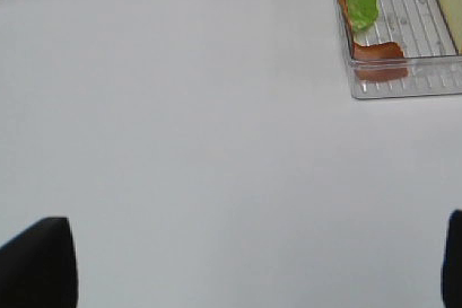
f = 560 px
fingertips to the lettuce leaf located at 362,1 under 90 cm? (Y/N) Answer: Y.
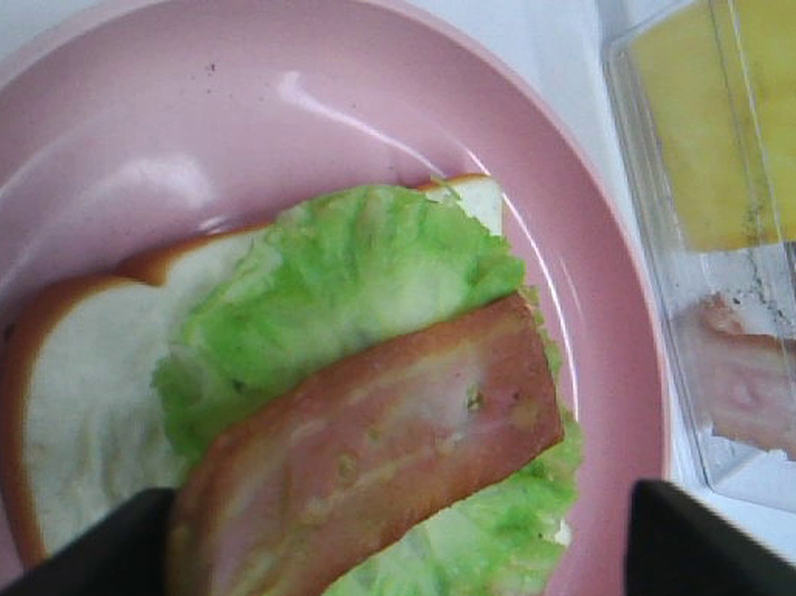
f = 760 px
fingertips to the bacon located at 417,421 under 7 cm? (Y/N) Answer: Y.
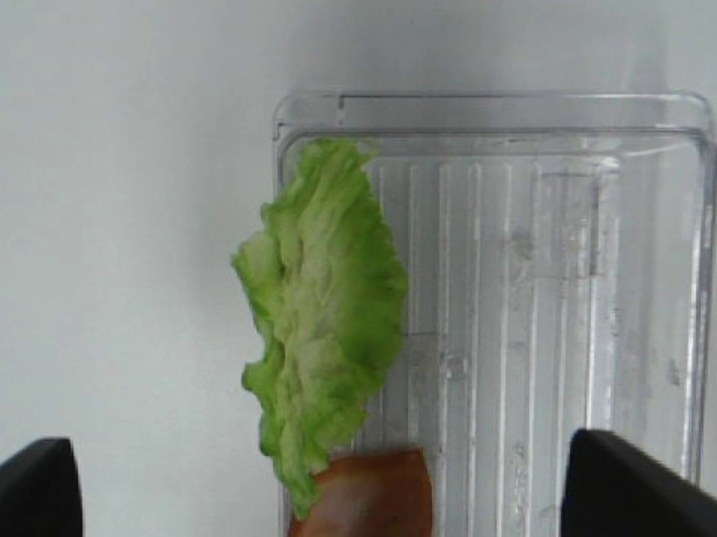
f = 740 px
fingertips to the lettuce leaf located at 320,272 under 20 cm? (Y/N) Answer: Y.
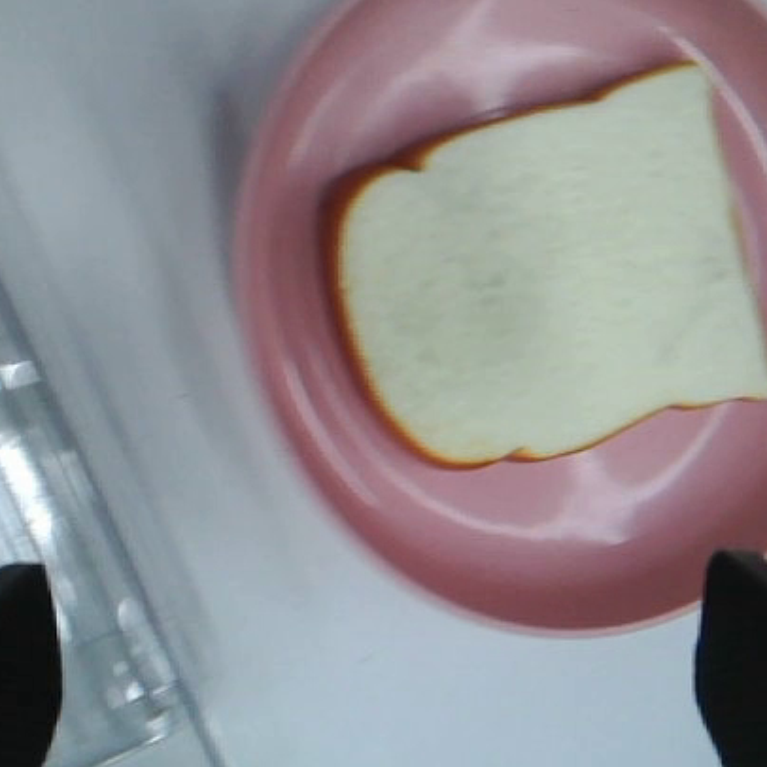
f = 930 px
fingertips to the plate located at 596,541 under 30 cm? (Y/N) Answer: Y.
